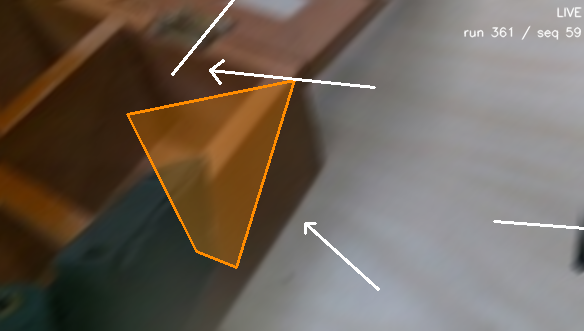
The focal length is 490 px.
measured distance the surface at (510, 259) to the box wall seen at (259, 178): 3.2 in
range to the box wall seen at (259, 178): 5.7 in
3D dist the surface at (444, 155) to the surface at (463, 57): 2.0 in
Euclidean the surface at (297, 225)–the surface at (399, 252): 1.4 in
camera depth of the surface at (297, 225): 6.7 in
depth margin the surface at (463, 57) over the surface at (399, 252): 1.6 in
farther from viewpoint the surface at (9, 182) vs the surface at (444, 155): The surface at (444, 155)
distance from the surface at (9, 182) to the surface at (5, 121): 1.0 in
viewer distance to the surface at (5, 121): 5.7 in
